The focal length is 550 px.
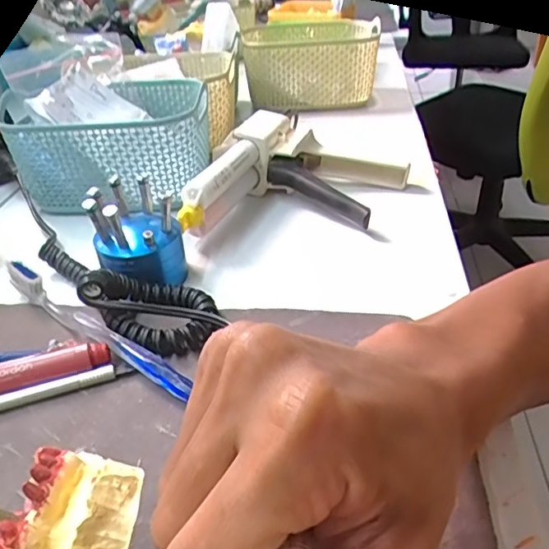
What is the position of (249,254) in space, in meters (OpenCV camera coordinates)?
(-0.019, -0.015, 0.413)

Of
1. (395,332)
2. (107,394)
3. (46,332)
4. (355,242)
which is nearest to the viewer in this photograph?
(395,332)

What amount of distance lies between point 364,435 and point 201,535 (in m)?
0.043

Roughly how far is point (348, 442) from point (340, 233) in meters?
0.331

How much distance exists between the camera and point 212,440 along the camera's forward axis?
14.2cm

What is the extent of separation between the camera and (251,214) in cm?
47.1

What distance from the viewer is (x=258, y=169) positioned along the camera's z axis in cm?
47.6

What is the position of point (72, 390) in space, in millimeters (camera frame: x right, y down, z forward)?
(-111, 64, 304)

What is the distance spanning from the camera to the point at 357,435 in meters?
0.127

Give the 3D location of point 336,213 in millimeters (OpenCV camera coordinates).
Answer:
(50, -49, 442)

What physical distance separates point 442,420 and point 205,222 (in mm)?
277

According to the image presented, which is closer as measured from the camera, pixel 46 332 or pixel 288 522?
pixel 288 522

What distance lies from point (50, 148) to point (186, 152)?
0.107 metres

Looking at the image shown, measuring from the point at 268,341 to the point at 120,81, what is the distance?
1.437 ft

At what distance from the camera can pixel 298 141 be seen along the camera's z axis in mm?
475

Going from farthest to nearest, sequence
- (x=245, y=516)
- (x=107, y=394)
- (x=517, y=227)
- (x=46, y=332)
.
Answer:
(x=517, y=227) → (x=46, y=332) → (x=107, y=394) → (x=245, y=516)

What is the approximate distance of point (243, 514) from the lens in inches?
4.77

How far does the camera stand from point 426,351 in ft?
0.682

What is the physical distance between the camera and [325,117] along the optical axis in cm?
66.8

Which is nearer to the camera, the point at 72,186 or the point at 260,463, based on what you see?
the point at 260,463

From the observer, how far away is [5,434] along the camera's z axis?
282 millimetres

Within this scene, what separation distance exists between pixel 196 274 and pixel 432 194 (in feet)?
0.717

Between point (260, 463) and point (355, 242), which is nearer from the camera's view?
point (260, 463)
